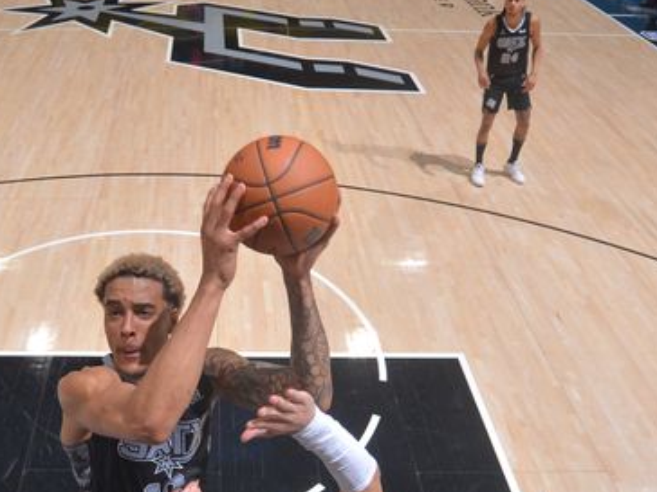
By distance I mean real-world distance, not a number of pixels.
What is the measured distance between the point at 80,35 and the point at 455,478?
9694mm

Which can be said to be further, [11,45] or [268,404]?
[11,45]

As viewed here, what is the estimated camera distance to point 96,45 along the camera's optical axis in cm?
1153

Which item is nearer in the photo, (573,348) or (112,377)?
(112,377)

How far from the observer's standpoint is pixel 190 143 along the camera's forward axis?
866cm

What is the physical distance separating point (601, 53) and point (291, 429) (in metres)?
11.5

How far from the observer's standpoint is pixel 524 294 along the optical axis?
6618 millimetres

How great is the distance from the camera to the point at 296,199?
267cm

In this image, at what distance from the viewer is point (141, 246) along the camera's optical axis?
666 centimetres

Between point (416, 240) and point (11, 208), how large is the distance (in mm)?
3744

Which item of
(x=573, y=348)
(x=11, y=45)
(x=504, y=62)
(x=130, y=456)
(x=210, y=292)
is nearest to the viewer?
(x=210, y=292)

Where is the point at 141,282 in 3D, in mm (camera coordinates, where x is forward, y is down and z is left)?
(2400, 111, 583)

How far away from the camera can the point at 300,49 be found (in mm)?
11673

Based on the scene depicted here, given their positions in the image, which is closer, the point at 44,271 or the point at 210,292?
the point at 210,292

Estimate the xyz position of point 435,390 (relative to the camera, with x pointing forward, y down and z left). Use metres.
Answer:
(5.41, 0.98, -0.71)

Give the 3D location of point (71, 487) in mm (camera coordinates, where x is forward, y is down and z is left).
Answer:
(4262, 1391, 1478)

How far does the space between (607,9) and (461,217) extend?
8.75 m

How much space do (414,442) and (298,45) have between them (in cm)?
806

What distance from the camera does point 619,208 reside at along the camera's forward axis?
8.11 m

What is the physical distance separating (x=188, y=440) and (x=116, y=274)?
666 millimetres

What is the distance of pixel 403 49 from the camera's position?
12.0 metres

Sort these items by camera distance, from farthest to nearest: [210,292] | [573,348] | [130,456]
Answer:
[573,348], [130,456], [210,292]

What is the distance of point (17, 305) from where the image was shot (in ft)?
19.1
